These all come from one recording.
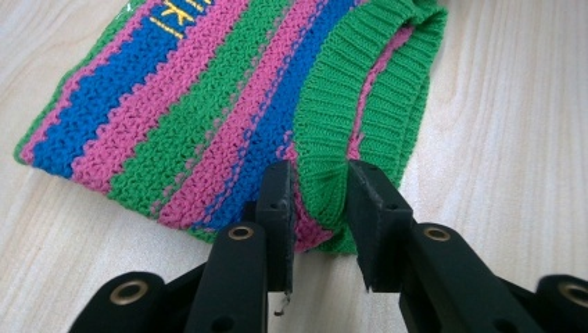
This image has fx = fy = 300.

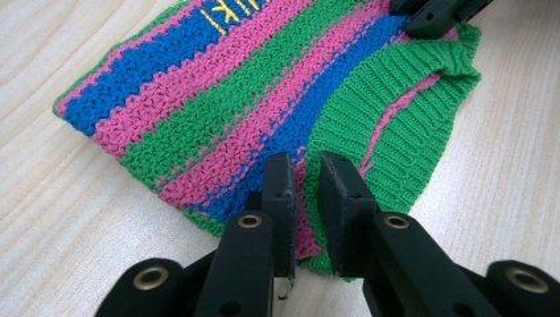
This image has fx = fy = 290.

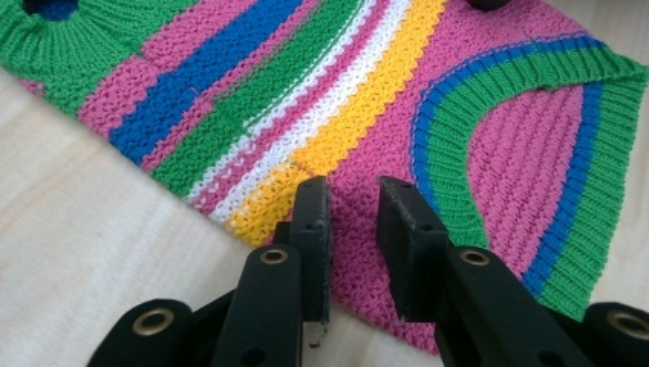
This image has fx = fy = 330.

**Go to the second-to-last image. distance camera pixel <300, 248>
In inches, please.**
3.5 in

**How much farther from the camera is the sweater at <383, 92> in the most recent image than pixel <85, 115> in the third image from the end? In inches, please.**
1.4 in

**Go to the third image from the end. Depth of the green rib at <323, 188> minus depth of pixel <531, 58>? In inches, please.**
-2.0 in

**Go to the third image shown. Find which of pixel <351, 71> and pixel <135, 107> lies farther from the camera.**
pixel <351, 71>

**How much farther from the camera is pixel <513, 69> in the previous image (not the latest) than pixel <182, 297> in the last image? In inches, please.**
1.8 in

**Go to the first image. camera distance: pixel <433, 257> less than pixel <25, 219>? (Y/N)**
Y

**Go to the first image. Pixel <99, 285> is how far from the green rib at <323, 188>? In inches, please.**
3.6 in

